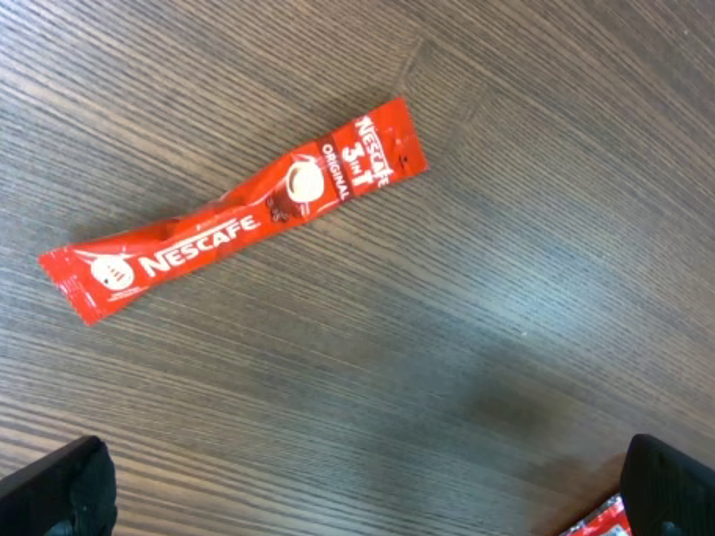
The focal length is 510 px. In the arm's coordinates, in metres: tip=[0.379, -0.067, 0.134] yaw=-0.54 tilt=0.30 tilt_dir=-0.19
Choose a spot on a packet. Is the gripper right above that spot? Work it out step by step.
Packet: at (104, 269)
Where the gripper would land: (275, 249)
Error right in the picture ~ -0.067 m
Error up in the picture ~ 0.002 m
Picture right, in the arm's axes = (cos(yaw), sin(yaw)) = (cos(-0.54), sin(-0.54)) = (0.858, -0.514)
Picture up, in the arm's axes = (-sin(yaw), cos(yaw)) = (0.514, 0.858)
Move = error right * picture right + error up * picture up = -0.067 * (0.858, -0.514) + 0.002 * (0.514, 0.858) = (-0.056, 0.036) m
Goal = tip + move = (0.379, -0.067) + (-0.056, 0.036) = (0.323, -0.031) m
Distance to move = sqrt((-0.056)**2 + 0.036**2) = 0.067 m
Lined up (within 0.02 m)? 0.067 >= 0.02, so no
